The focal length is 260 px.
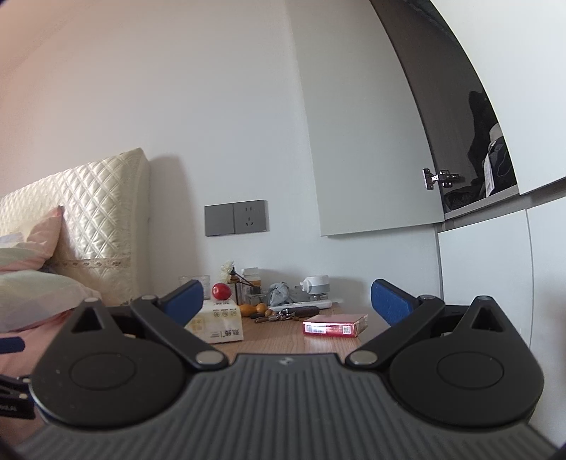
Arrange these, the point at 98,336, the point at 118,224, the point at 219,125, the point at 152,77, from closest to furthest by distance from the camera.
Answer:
the point at 98,336 → the point at 118,224 → the point at 219,125 → the point at 152,77

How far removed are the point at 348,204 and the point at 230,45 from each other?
0.736m

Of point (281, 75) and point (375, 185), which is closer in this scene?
point (375, 185)

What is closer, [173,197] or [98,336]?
[98,336]

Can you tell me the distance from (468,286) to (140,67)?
1.360 meters

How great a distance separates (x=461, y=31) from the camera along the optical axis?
334mm

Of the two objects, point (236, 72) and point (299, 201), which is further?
point (236, 72)

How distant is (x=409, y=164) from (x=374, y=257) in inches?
11.03

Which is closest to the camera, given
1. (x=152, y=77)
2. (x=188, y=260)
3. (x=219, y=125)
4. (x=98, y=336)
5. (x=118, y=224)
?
(x=98, y=336)

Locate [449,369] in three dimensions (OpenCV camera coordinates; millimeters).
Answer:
(38, 35, 45)

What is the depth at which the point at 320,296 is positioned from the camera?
61.5cm

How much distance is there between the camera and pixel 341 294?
0.667 m

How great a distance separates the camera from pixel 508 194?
36.0cm

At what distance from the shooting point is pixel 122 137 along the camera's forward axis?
79.5 centimetres

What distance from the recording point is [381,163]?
68.4 centimetres

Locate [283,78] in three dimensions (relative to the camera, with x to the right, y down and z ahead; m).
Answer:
(-0.015, -0.461, 0.779)

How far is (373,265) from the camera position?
2.202ft

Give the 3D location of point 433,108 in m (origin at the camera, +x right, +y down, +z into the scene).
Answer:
(0.465, -0.351, 0.691)

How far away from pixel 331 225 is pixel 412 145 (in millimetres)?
338

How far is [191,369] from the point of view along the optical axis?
0.177 ft

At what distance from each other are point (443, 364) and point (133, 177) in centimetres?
81.0

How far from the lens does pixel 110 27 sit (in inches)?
36.98

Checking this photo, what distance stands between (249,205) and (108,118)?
72.0 centimetres
